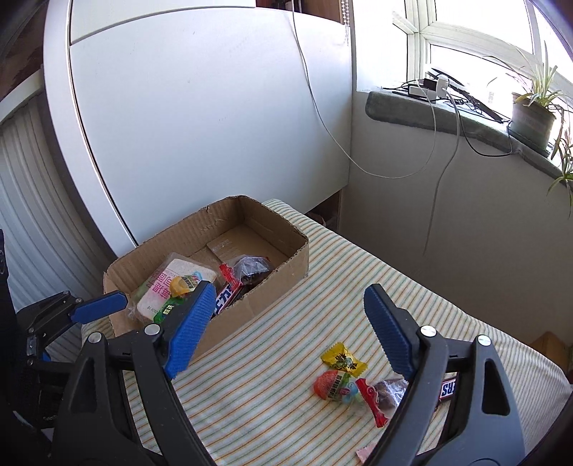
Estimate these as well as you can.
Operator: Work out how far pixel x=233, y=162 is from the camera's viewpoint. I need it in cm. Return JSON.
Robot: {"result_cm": 38.1}
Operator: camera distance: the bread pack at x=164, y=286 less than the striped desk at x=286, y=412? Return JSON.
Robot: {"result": false}
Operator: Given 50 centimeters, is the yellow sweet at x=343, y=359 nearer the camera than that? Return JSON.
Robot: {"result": true}
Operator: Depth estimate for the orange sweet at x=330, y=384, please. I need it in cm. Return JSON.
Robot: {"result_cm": 17.0}
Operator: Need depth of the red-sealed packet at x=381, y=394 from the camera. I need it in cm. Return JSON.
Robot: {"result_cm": 13.5}
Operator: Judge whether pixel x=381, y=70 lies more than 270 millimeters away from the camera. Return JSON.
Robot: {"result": true}
